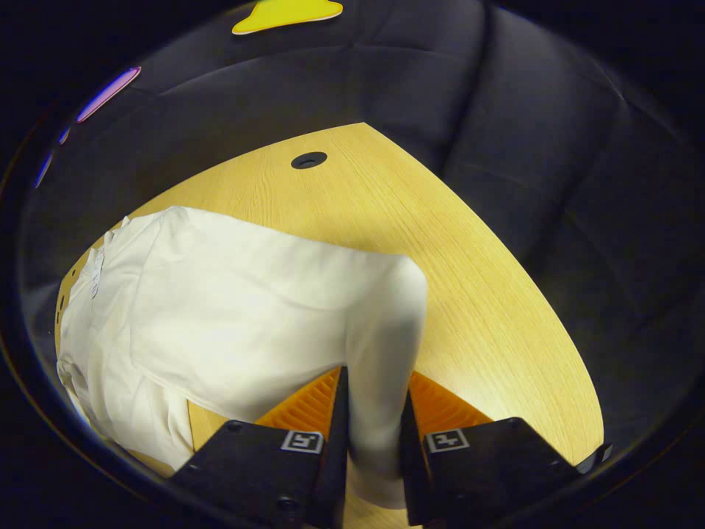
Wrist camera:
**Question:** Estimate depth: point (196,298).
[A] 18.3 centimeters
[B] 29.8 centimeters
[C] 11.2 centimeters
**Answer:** A

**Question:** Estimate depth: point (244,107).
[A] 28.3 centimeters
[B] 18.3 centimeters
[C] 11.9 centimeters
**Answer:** A

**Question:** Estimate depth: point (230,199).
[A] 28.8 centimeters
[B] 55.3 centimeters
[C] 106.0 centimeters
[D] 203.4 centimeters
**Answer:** A

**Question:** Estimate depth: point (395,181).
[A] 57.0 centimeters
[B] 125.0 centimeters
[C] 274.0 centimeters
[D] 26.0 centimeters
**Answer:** D

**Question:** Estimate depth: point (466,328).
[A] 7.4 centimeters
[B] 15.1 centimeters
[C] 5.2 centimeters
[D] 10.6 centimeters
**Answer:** B

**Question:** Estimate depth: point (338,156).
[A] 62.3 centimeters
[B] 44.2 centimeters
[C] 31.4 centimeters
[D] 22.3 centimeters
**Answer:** C

